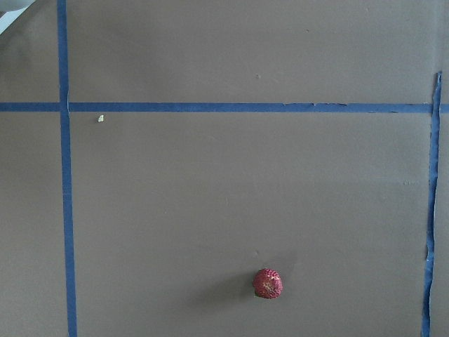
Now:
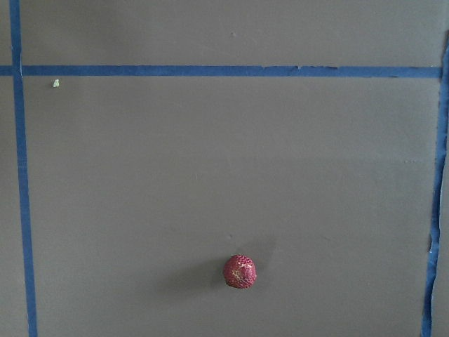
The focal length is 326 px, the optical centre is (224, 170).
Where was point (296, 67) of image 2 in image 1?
[312, 104]
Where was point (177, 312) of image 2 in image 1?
[209, 321]
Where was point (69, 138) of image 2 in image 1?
[112, 167]
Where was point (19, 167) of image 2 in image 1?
[64, 194]
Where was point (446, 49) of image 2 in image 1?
[435, 89]
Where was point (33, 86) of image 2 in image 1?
[79, 121]
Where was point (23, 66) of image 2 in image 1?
[70, 103]
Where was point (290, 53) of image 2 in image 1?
[307, 92]
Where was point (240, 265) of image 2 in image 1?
[269, 277]
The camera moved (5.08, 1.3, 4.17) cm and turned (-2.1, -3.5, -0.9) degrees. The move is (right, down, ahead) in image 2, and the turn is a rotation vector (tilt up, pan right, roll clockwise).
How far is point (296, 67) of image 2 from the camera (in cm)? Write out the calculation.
Match in image 1: (312, 104)
Lens distortion: small
With the camera's turn undone = (312, 104) rotated by (2.1, 3.5, 0.9) degrees = (336, 92)
Shift in x = 336 - 296 = 40 px
Pixels from centre = 336 - 224 = 112 px
Depth = (focal length × move right - pixels from centre × move ahead) / shift = (326 × 5.08 - 112 × 4.17) / 40 = (1656.08 - 467.04) / 40 = 1189.04 / 40 = 29.7 cm
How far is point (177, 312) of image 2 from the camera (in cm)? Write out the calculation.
Match in image 1: (209, 321)
Lens distortion: small
With the camera's turn undone = (209, 321) rotated by (2.1, 3.5, 0.9) degrees = (227, 306)
Shift in x = 227 - 177 = 50 px
Pixels from centre = 227 - 224 = 3 px
Depth = (focal length × move right - pixels from centre × move ahead) / shift = (326 × 5.08 - 3 × 4.17) / 50 = (1656.08 - 12.51) / 50 = 1643.57 / 50 = 32.9 cm
